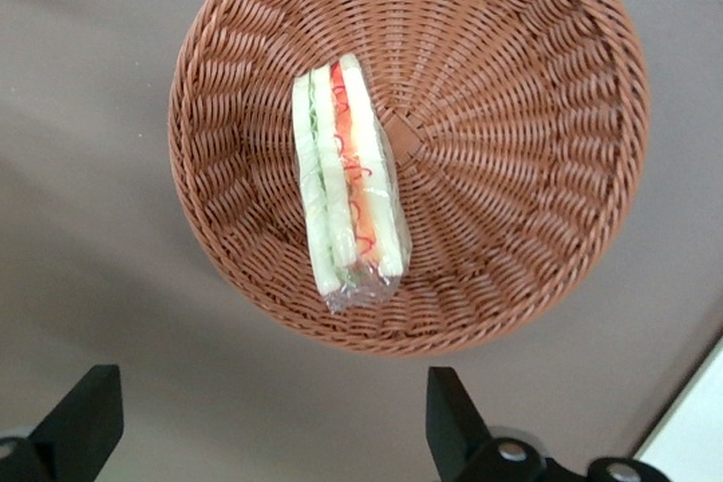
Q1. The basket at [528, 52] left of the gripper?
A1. no

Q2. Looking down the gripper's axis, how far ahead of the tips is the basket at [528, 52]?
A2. 0.195 m in the pointing direction.

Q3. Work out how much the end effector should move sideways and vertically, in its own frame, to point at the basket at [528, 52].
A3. You'd move 0.150 m to the right and 0.122 m up.

